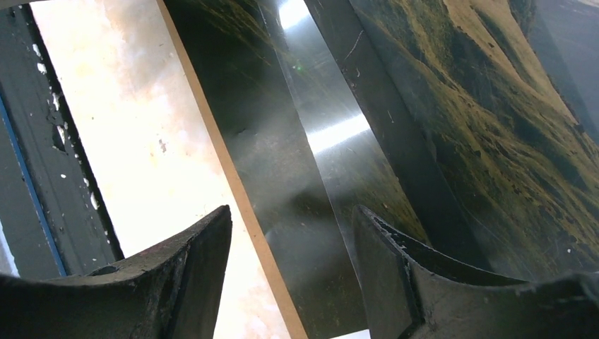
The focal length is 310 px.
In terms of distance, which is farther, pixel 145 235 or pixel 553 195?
pixel 145 235

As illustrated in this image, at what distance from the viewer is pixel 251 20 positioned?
0.576ft

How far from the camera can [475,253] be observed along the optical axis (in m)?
0.14

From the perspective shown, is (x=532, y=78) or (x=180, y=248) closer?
(x=180, y=248)

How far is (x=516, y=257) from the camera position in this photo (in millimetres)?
141

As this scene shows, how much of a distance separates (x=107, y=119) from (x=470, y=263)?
0.894ft

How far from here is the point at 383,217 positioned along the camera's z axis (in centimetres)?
15.5

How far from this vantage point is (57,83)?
0.26 meters

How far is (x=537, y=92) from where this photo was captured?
0.14 m

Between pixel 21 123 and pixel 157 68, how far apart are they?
15.9cm

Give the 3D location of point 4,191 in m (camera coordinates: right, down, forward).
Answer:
(-0.277, 0.018, 0.284)

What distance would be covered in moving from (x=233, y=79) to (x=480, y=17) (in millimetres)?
132

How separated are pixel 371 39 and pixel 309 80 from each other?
38mm

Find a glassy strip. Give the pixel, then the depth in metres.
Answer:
[332, 134], 0.162 metres

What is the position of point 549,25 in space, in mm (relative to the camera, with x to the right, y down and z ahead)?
(111, -65, 135)

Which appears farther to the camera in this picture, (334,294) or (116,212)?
(116,212)

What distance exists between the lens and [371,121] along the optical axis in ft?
0.51

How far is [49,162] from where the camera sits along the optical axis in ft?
0.88
